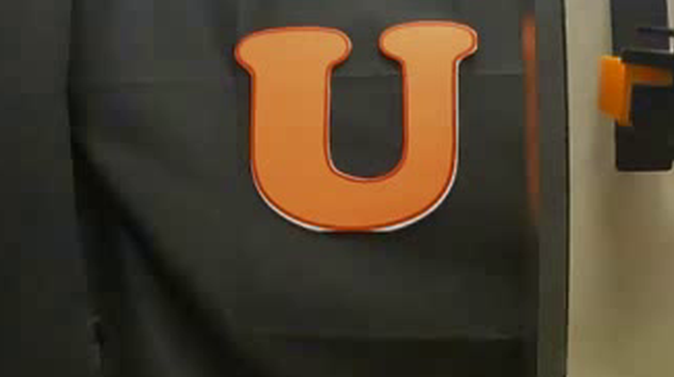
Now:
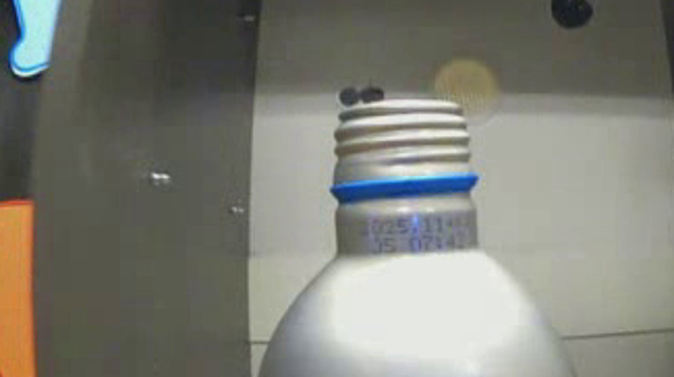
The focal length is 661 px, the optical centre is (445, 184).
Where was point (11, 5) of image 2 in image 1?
out of view
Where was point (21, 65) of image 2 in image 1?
out of view
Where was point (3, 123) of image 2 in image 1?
out of view
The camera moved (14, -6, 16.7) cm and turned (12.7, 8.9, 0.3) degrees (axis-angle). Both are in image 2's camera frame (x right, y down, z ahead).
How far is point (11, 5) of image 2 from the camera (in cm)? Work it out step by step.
Match in image 1: out of view, so can't triangulate
Depth by eye ≈ 68.1 cm
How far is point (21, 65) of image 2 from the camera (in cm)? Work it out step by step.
Match in image 1: out of view, so can't triangulate
Depth by eye ≈ 66.9 cm
